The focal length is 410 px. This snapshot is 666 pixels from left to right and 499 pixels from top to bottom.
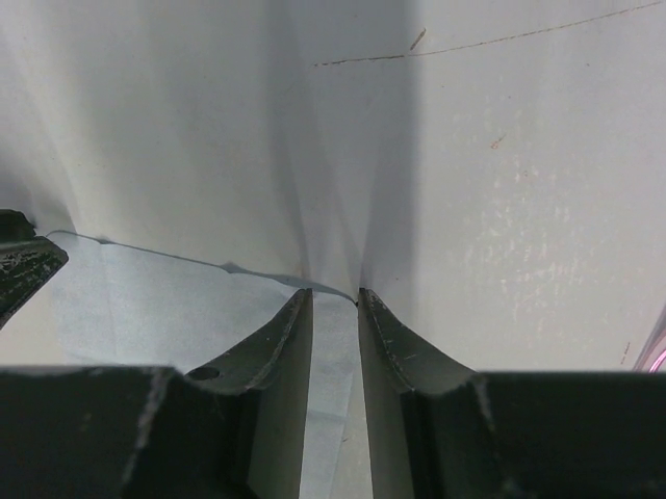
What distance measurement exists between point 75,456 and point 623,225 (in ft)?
0.486

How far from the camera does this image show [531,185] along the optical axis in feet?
0.417

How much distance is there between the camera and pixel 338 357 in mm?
167

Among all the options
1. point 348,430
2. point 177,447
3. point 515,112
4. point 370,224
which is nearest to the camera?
point 177,447

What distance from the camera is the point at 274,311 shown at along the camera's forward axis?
163 mm

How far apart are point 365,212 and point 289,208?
0.089 ft

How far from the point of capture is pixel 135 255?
0.539 ft

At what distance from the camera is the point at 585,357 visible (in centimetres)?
14.7

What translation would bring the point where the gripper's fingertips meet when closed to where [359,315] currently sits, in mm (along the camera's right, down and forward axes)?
(9, 6, 0)

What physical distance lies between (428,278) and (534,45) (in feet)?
0.257

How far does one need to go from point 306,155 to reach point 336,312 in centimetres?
6.1

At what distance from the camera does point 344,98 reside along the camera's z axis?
0.127 m

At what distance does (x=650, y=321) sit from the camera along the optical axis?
0.138m

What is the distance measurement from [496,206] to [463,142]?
24mm

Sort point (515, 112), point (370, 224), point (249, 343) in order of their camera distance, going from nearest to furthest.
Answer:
point (249, 343)
point (515, 112)
point (370, 224)

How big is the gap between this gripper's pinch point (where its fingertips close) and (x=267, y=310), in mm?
31

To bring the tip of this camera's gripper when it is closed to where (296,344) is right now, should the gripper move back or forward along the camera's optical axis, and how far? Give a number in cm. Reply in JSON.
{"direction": "back", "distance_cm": 5.2}

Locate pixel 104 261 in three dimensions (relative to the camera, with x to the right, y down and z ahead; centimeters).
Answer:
(-9.7, 0.4, 16.8)

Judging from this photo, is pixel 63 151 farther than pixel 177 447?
Yes

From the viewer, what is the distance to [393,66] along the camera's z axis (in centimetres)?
12.0

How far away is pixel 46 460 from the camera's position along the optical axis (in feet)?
0.100

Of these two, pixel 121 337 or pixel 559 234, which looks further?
pixel 121 337

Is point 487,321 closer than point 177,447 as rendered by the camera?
No

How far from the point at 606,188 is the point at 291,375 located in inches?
4.31

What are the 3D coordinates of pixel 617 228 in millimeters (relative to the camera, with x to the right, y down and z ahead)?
(89, -8, 127)

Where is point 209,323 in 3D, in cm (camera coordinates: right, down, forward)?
(-5.4, 3.0, 17.2)

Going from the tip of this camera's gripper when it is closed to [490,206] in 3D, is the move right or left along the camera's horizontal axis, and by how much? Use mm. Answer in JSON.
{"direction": "right", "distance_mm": 51}
